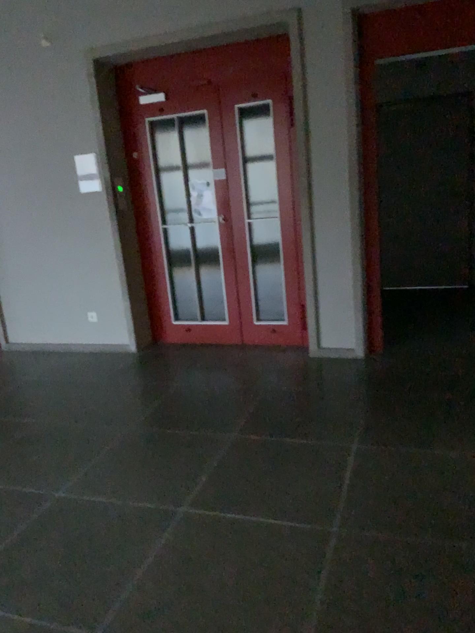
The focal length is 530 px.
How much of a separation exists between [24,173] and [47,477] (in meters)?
2.94

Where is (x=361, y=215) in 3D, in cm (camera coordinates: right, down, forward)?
(90, -68, 379)

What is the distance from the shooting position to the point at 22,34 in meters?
4.30

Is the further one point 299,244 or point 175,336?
point 175,336

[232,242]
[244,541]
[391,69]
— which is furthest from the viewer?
[232,242]

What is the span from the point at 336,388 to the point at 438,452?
37.8 inches

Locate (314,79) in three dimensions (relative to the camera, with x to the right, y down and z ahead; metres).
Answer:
(0.53, -1.57, 3.60)

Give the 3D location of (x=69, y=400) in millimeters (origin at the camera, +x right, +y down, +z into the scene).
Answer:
(-1179, 643, 3721)

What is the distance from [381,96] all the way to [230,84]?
3.77ft

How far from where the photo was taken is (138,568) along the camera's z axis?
2.00 metres

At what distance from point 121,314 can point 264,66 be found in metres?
2.34

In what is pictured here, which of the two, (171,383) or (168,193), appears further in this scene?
(168,193)

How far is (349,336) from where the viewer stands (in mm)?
4016

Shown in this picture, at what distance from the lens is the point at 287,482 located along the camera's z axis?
2482 mm

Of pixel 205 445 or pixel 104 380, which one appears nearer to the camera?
pixel 205 445

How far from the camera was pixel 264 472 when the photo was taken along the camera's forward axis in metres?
2.58

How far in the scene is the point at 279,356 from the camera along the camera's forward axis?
4234mm

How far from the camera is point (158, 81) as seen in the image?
4.24 meters

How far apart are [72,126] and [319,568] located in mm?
3845

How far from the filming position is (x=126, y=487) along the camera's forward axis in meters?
2.57

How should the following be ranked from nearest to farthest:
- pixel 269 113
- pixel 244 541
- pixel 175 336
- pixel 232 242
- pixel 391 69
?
pixel 244 541 → pixel 391 69 → pixel 269 113 → pixel 232 242 → pixel 175 336

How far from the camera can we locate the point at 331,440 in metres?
2.83

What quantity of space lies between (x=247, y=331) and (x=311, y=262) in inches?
35.1
